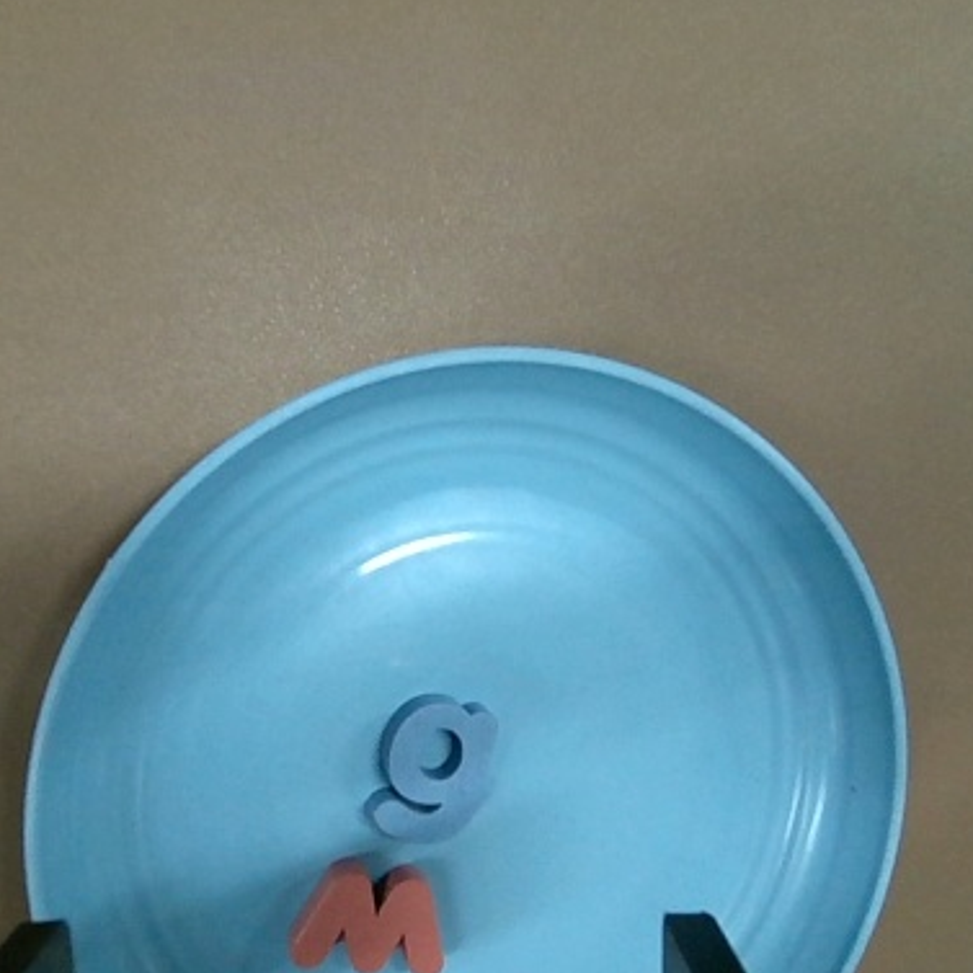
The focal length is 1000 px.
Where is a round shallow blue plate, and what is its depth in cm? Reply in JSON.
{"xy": [548, 538], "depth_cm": 23.3}
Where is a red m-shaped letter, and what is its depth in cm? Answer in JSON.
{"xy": [388, 922], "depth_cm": 22.6}
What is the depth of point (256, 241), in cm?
21.5
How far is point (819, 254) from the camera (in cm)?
24.7
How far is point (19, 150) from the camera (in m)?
0.20
